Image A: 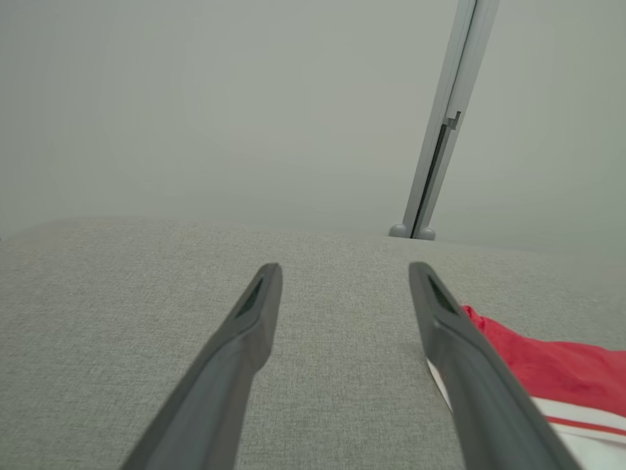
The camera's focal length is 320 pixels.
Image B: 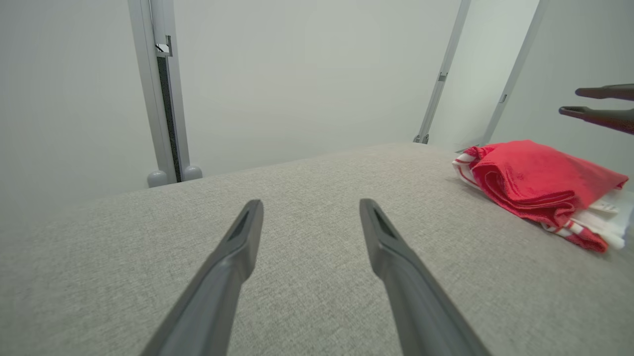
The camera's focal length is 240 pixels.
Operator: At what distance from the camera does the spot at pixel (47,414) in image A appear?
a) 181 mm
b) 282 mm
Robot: a) 181 mm
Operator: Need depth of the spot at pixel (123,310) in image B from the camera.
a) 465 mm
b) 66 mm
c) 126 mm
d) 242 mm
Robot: c) 126 mm
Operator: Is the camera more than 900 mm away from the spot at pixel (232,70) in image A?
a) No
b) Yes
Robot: a) No
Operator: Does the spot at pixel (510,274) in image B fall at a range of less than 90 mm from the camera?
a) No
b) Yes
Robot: a) No
